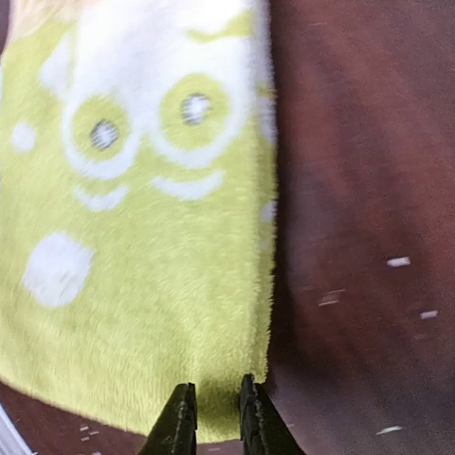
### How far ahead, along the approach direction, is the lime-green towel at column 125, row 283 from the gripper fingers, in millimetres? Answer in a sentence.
It's 28mm.

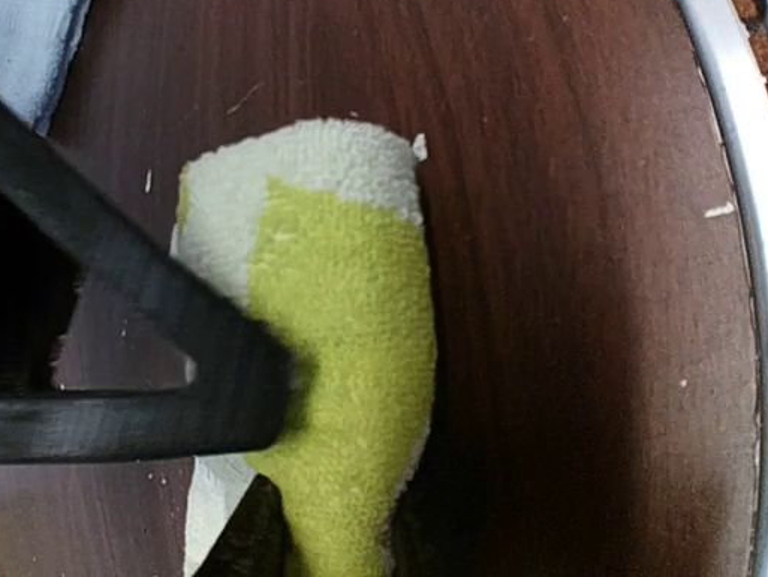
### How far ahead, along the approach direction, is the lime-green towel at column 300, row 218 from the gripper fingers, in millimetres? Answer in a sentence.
It's 11mm.

